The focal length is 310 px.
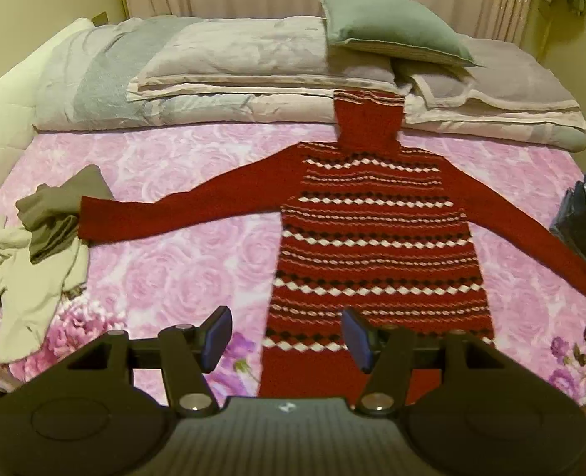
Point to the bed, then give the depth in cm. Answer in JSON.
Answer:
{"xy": [193, 263], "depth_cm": 58.5}

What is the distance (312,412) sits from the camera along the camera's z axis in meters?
0.06

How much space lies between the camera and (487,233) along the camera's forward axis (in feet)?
2.04

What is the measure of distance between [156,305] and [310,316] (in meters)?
0.28

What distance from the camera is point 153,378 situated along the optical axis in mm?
453

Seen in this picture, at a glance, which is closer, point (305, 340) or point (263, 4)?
point (305, 340)

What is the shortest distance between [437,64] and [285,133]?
1.651 feet

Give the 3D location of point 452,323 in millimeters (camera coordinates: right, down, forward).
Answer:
(288, 152, 500)

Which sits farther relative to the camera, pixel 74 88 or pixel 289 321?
pixel 74 88

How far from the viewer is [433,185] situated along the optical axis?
686mm

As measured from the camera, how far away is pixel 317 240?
0.60m

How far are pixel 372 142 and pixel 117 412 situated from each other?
2.540 ft

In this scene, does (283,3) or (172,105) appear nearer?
(172,105)

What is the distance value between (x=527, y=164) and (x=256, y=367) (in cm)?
95.2

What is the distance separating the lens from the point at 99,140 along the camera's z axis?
0.83m

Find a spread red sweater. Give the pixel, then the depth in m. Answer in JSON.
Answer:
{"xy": [376, 238], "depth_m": 0.604}

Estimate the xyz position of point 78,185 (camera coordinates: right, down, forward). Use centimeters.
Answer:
(-51.6, -13.0, 62.8)

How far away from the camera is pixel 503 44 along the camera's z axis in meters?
0.90

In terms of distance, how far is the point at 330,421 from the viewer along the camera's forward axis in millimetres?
61
